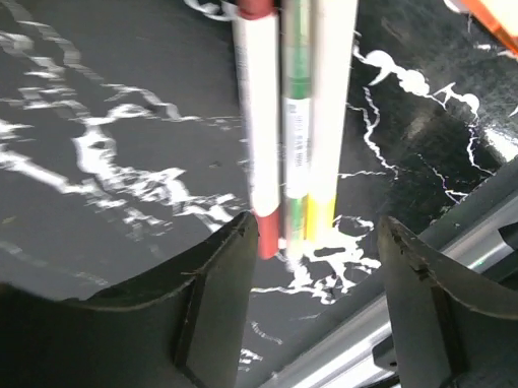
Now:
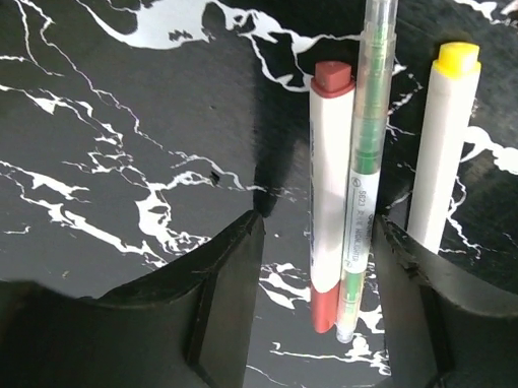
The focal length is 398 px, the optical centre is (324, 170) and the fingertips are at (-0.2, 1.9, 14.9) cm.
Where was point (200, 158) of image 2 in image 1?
[135, 90]
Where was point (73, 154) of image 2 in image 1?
[6, 91]
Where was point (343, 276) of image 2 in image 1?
[285, 202]
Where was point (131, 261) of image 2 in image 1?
[73, 203]
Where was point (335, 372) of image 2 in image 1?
[281, 305]
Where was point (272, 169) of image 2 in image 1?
[204, 98]
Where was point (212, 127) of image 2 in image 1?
[145, 58]
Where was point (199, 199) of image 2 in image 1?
[138, 132]
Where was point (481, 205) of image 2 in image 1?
[394, 127]
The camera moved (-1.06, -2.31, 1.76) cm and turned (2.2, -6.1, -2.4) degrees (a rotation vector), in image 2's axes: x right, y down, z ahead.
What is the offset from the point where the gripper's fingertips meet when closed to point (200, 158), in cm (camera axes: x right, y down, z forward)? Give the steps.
Same point in image 1: (135, 90)
Lens distortion: small
With the camera's turn undone = (135, 90) rotated by (-2.2, 6.1, 2.4) degrees = (189, 102)
Shift in y = 102 − 158 = -56 px
Pixels from centre = 102 − 170 = -68 px
Depth = (focal length × move down − pixels from centre × move ahead) ÷ shift = (398 × (-2.31) − (-68) × 1.76) ÷ (-56) = (-919.38 − (-119.68)) ÷ (-56) = -799.7 ÷ (-56) = 14.3 cm
Right of the camera = (x − centre x) × depth ÷ focal length = (200 − 324) × 14.3 ÷ 398 = -4.5 cm
Down from the camera = (y − centre y) × depth ÷ focal length = (158 − 170) × 14.3 ÷ 398 = -0.4 cm
Offset = (right, down, depth) − fingertips = (-4.5, -0.4, 14.3) − (-0.2, 1.9, 14.9) = (-4.3, -2.3, -0.6) cm
Between the fingers? no
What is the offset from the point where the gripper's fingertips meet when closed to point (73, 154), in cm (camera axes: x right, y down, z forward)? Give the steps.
Same point in image 1: (6, 91)
Lens distortion: small
With the camera's turn undone = (6, 91) rotated by (-2.2, 6.1, 2.4) degrees = (75, 101)
Shift in y = 101 − 154 = -53 px
Pixels from centre = 101 − 170 = -69 px
Depth = (focal length × move down − pixels from centre × move ahead) ÷ shift = (398 × (-2.31) − (-69) × 1.76) ÷ (-53) = (-919.38 − (-121.44)) ÷ (-53) = -797.94 ÷ (-53) = 15.1 cm
Right of the camera ≈ -9.7 cm
Down from the camera ≈ -0.6 cm
Offset = (right, down, depth) − fingertips = (-9.7, -0.6, 15.1) − (-0.2, 1.9, 14.9) = (-9.5, -2.5, 0.2) cm
Between the fingers? no
